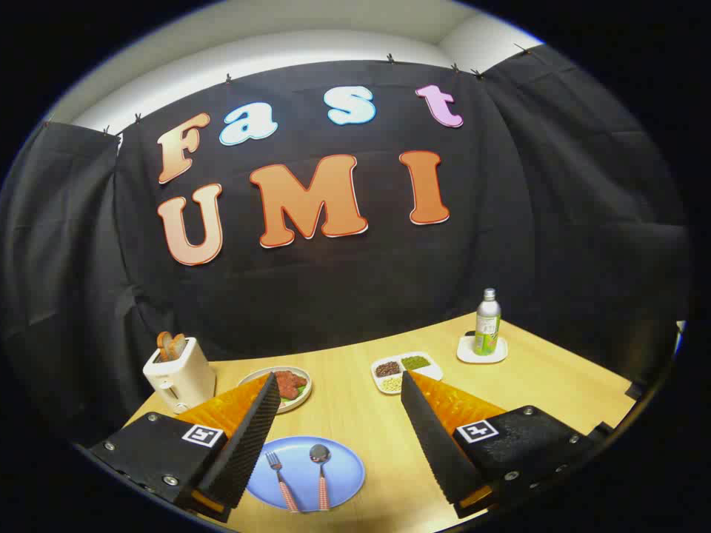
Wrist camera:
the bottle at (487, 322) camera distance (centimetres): 48
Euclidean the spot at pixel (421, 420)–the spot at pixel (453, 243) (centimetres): 79
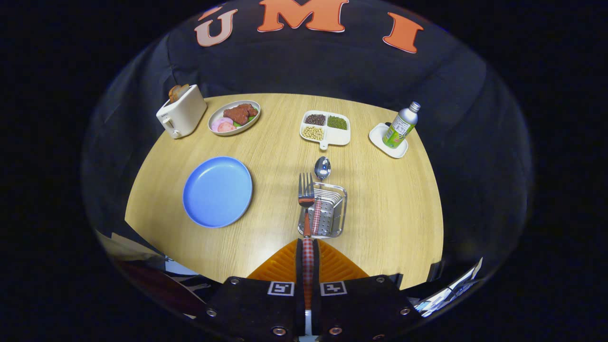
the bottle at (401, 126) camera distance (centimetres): 34
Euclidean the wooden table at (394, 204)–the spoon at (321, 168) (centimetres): 21
